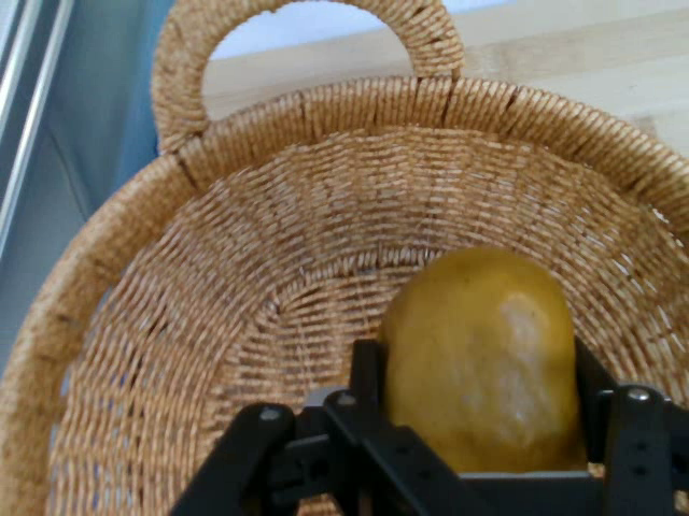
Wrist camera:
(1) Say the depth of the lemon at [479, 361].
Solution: I'd estimate 154 mm.
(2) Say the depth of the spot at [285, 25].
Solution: I'd estimate 328 mm.
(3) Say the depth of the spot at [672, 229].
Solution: I'd estimate 219 mm.
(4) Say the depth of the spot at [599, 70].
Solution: I'd estimate 299 mm.
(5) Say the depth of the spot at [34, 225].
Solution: I'd estimate 499 mm.
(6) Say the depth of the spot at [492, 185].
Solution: I'd estimate 260 mm.
